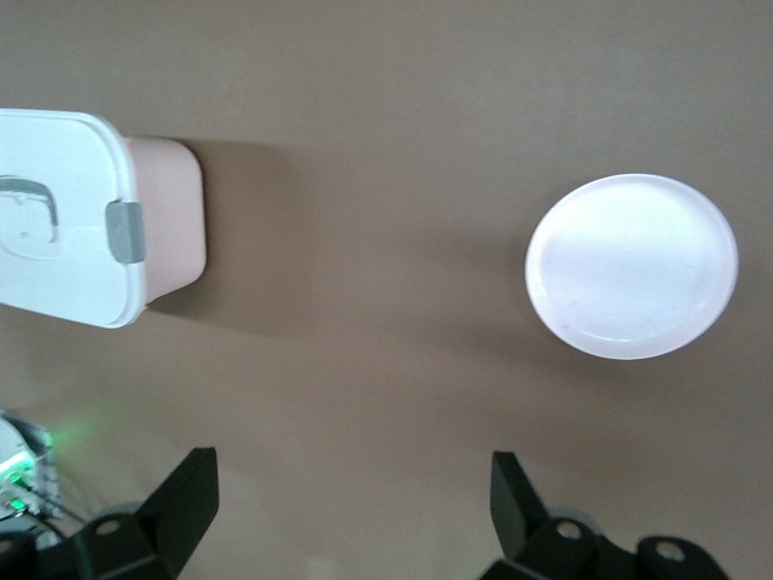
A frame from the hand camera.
Operator: can u tell if the white plate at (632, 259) is left or right of gripper
Answer in a sentence.
Robot: Pretty sure it's right.
Operator: So how far away from us is the white plate in this picture? Tell me briefly.
Robot: About 18.1 inches from the camera.
Operator: how far is the white plate off the gripper line vertically in the hand cam
Answer in a sentence.
Robot: That's 2.3 inches up, gripper frame.
